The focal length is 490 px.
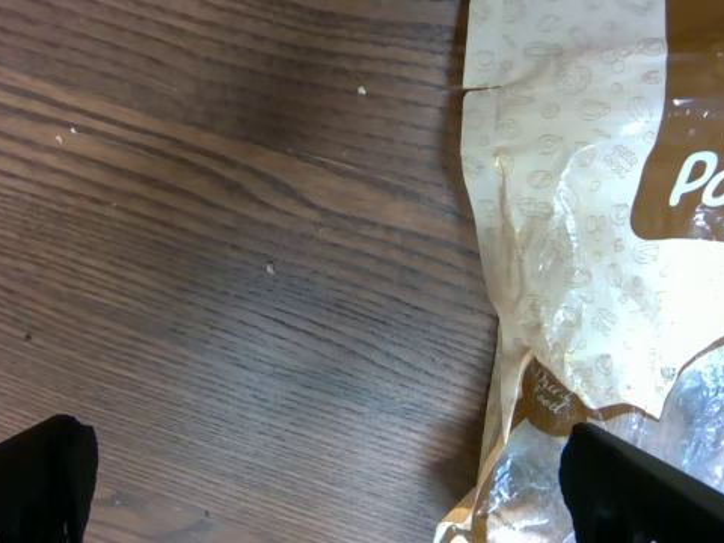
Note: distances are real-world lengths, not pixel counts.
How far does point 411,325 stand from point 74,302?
4.88 inches

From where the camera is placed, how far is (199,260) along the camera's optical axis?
6.47 inches

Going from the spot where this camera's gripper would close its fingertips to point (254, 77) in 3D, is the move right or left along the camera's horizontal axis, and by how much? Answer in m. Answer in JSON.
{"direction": "left", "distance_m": 0.023}

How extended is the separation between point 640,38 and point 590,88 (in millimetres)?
15

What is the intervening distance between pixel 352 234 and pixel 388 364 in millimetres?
49

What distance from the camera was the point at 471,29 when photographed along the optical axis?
0.431ft

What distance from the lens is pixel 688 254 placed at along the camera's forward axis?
126mm

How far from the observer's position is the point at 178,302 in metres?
0.171

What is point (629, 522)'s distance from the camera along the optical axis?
3.17 inches

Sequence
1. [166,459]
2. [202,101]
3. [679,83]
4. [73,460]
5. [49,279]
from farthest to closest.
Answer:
1. [166,459]
2. [49,279]
3. [202,101]
4. [679,83]
5. [73,460]

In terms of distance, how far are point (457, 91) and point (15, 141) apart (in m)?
0.143

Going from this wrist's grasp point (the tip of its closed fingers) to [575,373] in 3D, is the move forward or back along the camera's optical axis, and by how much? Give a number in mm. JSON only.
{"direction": "forward", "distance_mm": 38}

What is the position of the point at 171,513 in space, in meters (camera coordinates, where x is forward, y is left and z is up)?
(0.210, 0.085, -0.108)

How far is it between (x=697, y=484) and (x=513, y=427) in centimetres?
8.5

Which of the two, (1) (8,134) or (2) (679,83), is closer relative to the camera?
(2) (679,83)

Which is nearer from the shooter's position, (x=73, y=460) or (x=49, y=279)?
(x=73, y=460)

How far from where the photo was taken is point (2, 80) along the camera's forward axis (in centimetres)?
14.6

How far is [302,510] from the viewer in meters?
0.202

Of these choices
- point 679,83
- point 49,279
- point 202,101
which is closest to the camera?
point 679,83

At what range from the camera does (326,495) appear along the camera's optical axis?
0.649ft

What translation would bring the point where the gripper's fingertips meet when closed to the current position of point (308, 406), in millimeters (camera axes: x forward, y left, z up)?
(88, 11, -17)

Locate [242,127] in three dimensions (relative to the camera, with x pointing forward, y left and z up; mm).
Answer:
(147, 37, 44)

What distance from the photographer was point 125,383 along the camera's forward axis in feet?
0.610

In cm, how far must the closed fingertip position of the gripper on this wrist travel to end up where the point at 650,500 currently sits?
5.5

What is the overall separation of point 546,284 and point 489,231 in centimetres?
2.4

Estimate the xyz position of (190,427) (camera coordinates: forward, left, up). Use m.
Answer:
(0.191, 0.069, -0.063)

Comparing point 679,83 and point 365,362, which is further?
point 365,362
